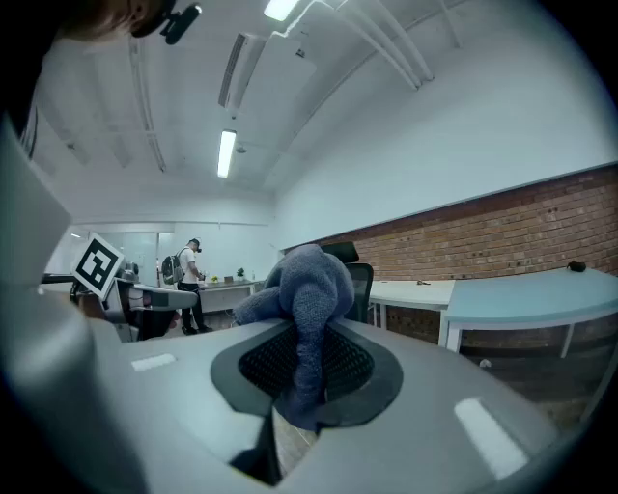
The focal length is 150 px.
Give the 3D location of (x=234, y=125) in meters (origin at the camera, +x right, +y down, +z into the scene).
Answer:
(-1.239, -1.934, 1.752)

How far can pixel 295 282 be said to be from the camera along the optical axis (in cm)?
9.7

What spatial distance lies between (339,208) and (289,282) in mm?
1932

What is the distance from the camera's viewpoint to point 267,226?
3618 mm

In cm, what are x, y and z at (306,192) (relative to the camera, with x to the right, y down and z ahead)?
(-10.2, -98.5, 250.9)

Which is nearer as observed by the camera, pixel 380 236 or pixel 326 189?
pixel 380 236

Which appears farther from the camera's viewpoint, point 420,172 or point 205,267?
point 205,267

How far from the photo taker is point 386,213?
1.38 m

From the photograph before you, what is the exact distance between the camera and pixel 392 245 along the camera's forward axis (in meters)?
1.46

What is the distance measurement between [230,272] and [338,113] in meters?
3.55

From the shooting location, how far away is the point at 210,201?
2900 mm

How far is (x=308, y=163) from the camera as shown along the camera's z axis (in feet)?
7.92

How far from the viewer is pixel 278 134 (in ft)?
6.76

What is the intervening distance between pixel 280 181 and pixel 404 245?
9.753ft

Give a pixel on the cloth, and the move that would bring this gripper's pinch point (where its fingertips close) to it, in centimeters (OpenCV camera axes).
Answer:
(307, 299), offset (0.4, -1.9, -1.4)

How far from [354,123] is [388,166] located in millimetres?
865

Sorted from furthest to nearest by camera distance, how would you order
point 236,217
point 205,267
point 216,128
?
point 236,217, point 205,267, point 216,128

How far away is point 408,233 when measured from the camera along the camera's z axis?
1.31 metres
